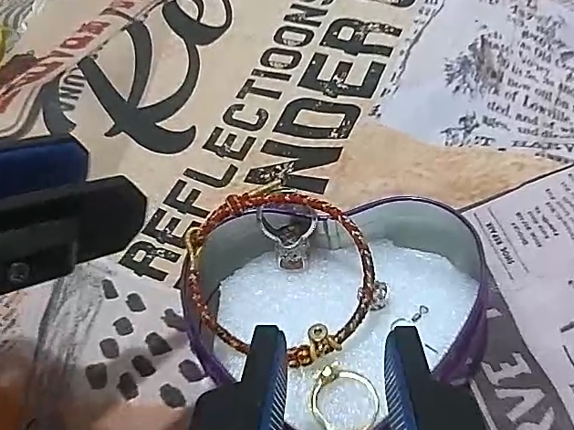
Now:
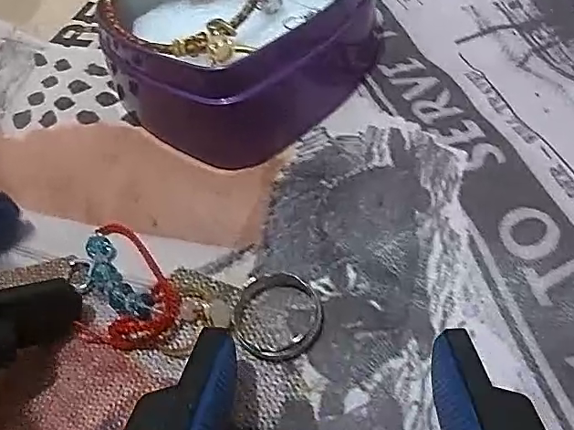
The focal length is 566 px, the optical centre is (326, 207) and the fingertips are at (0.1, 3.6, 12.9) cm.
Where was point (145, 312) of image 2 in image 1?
out of view
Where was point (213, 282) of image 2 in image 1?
out of view
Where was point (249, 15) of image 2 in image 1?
[356, 327]
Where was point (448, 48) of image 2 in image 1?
[553, 340]
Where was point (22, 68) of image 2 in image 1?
[90, 300]
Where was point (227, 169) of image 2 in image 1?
out of view
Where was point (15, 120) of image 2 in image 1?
[88, 375]
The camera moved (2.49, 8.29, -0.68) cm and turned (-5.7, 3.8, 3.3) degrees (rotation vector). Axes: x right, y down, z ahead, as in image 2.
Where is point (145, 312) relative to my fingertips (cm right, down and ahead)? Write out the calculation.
In image 1: out of view, so can't triangulate
Depth by eye ~ 14.1 cm
Right of the camera ~ -4.7 cm
Down from the camera ~ 2.7 cm
Offset = (right, down, depth) - fingertips = (-4.7, 2.7, 14.1) - (0.1, 3.6, 12.9) = (-4.8, -0.9, 1.2) cm
Between the fingers? maybe
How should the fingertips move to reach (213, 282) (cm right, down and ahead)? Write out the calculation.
In image 1: out of view, so can't triangulate
Depth by eye ~ 14.6 cm
Right of the camera = (x - centre x) * depth / focal length = (213 - 326) * 14.6 / 566 = -2.9 cm
Down from the camera = (y - centre y) * depth / focal length = (282 - 207) * 14.6 / 566 = 1.9 cm
Offset = (right, down, depth) - fingertips = (-2.9, 1.9, 14.6) - (0.1, 3.6, 12.9) = (-3.0, -1.7, 1.7) cm
Between the fingers? no
